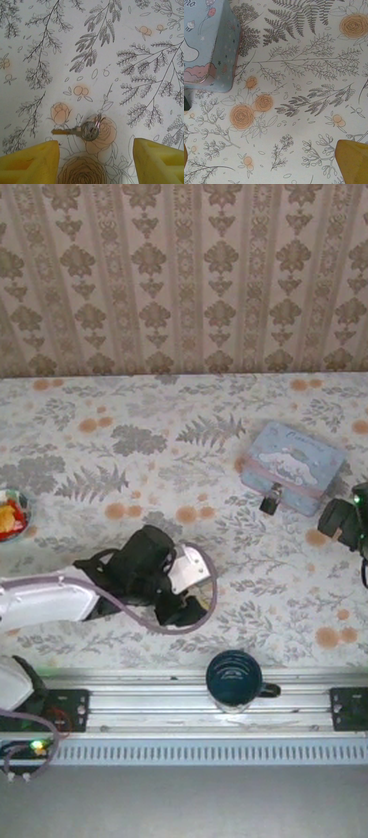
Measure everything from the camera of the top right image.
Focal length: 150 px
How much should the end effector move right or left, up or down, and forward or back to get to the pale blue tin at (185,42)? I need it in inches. left by 3.8, up by 1.9 and forward by 5.3
